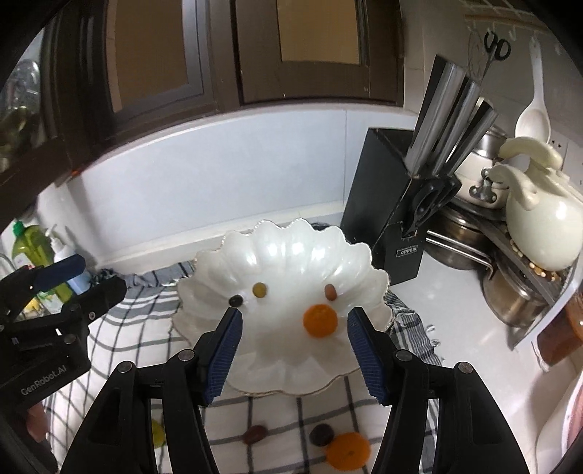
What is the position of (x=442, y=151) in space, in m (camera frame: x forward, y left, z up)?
(0.186, -0.158, 0.106)

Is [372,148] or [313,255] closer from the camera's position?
[372,148]

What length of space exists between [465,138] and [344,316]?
274 mm

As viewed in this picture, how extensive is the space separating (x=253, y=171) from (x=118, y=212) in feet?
0.905

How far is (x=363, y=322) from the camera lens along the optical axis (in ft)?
0.324

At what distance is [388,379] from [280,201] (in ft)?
1.261

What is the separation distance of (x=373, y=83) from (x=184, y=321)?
54.7 centimetres

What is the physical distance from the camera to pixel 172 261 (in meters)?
0.408

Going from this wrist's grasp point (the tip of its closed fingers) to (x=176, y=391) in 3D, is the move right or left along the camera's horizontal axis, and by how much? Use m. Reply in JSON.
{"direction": "left", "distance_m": 0.039}

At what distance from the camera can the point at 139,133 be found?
339 mm

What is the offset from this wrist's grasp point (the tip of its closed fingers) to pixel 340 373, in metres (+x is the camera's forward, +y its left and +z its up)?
(0.068, -0.045, -0.085)

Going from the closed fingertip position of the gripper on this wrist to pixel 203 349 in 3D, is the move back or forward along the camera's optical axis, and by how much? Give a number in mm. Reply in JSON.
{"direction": "back", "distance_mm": 49}

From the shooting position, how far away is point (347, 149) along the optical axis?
38.0 centimetres

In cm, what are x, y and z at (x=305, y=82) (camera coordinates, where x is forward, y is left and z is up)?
(33.6, -2.1, 31.7)

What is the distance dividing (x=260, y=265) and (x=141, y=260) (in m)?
0.263

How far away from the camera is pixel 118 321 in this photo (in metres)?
0.308

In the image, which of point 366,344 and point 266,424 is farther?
point 266,424

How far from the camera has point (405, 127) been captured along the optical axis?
0.369m

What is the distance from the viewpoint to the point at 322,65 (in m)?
0.318

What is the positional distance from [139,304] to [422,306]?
19.47 inches

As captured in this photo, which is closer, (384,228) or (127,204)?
(384,228)

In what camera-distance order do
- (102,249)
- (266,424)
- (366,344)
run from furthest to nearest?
(102,249), (266,424), (366,344)

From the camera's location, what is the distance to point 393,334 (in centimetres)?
27.9

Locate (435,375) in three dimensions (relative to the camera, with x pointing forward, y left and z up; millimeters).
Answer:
(64, -54, -48)

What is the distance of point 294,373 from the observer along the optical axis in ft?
0.759

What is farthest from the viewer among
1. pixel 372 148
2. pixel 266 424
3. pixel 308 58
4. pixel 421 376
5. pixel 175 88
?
pixel 175 88

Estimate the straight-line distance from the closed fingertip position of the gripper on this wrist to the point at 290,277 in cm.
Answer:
23.3
